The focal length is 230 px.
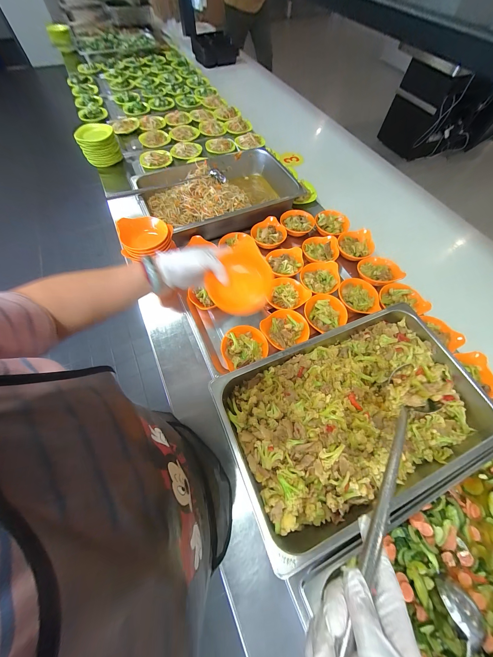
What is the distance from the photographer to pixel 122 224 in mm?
598

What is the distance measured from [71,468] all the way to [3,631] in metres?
0.073

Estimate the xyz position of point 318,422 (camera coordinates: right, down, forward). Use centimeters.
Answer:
(14.2, 18.5, 44.7)

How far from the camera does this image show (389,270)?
685 mm

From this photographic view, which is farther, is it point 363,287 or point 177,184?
point 177,184

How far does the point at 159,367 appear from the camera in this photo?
57.7 centimetres

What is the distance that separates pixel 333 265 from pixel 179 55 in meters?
1.490

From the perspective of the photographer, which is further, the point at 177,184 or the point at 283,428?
the point at 177,184

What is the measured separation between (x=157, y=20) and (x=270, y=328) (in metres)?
1.871

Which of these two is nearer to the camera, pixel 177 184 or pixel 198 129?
pixel 177 184

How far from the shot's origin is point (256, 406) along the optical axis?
18.26 inches

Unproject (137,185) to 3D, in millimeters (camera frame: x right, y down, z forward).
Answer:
(-357, -471, 747)

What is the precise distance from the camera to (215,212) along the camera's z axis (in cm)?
73.4

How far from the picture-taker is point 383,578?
215mm

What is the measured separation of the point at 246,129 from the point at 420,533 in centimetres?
144.0

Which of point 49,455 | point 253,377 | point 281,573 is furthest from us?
point 253,377

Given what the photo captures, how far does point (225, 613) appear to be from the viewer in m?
0.976

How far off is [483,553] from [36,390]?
2.407 ft

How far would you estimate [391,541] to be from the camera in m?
0.389

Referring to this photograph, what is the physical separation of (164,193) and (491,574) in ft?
3.886

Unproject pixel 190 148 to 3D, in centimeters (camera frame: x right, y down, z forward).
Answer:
(-23.3, -75.2, 95.1)

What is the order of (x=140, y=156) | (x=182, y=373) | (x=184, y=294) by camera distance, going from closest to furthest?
(x=182, y=373)
(x=184, y=294)
(x=140, y=156)

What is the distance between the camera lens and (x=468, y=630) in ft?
1.100
